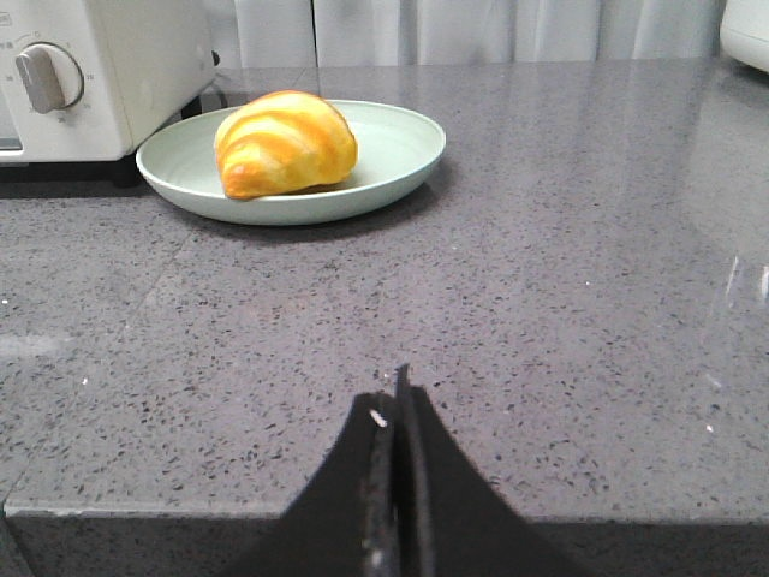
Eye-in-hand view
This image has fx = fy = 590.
> When you look at this picture and think about how far things are from the camera, which would you say is nearer, the plate or the bread?
bread
> What's the minimum gripper opening that fits around the bread, in centimeters? Leave out the unit.
7.6
